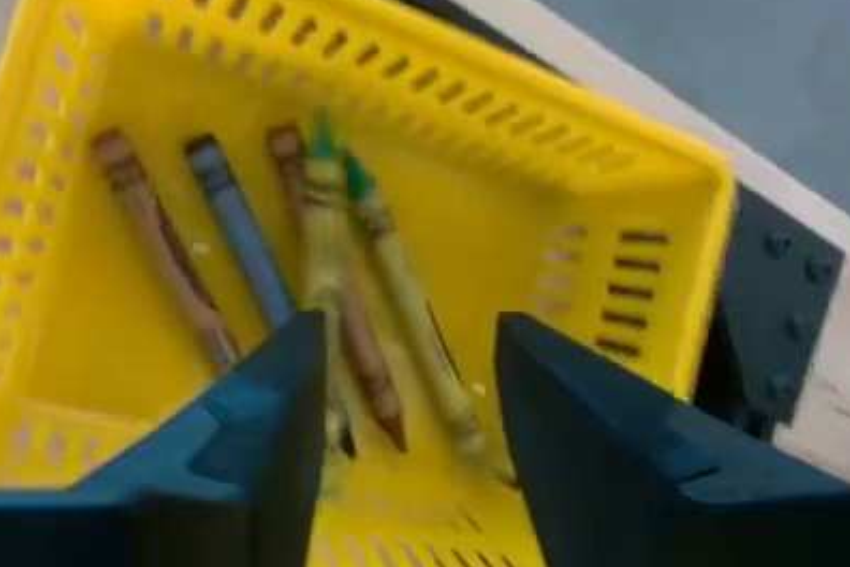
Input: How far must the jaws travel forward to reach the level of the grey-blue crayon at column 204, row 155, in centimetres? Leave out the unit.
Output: 6.8
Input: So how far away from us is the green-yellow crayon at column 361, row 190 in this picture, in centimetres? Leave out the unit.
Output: 18.2
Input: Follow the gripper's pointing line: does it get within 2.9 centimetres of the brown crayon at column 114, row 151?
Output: no
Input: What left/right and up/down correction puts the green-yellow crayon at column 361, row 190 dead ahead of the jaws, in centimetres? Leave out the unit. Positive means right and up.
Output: -1.1, +0.2
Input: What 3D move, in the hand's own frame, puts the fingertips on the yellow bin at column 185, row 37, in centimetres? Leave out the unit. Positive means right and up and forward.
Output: -5.1, +4.1, +6.7
